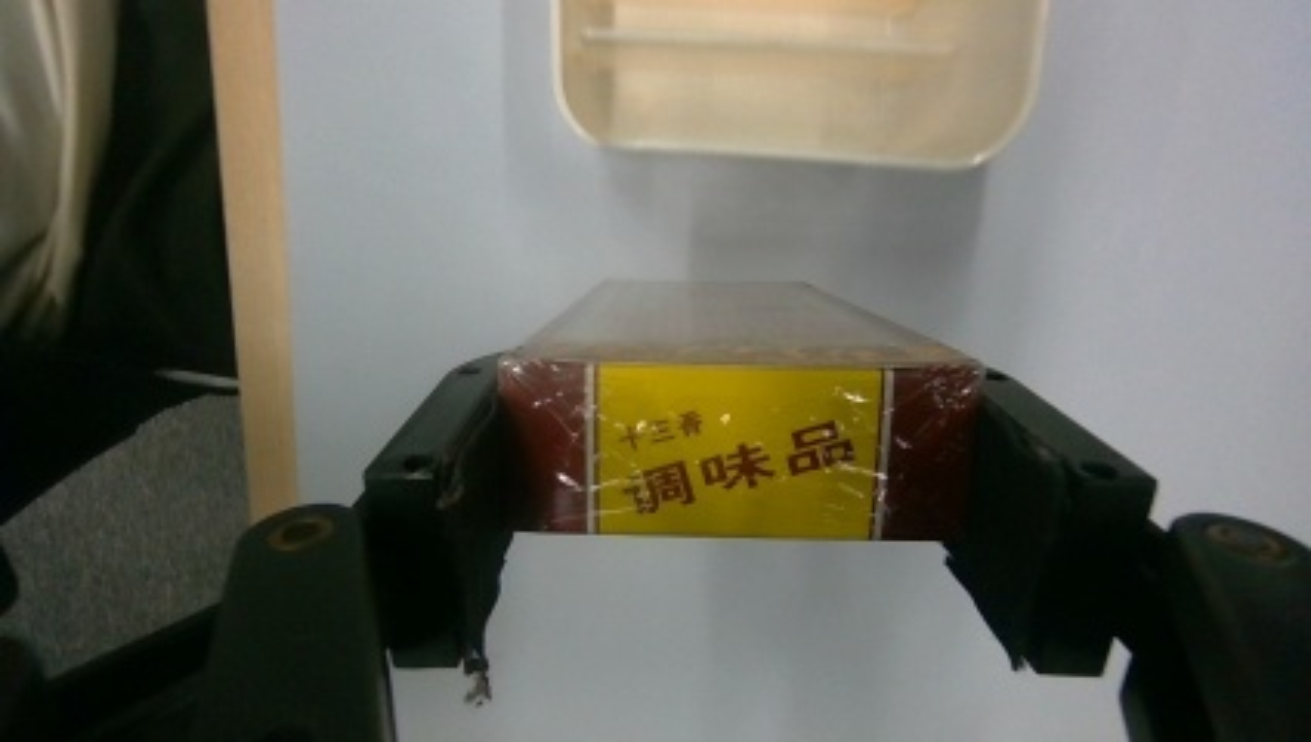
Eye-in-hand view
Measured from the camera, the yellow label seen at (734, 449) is 3 in away.
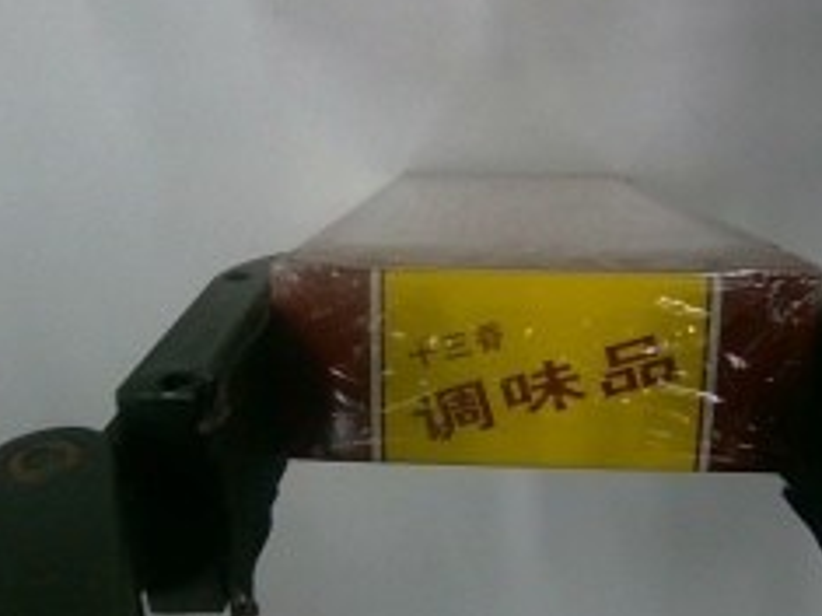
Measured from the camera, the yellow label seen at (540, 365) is 3 in away.
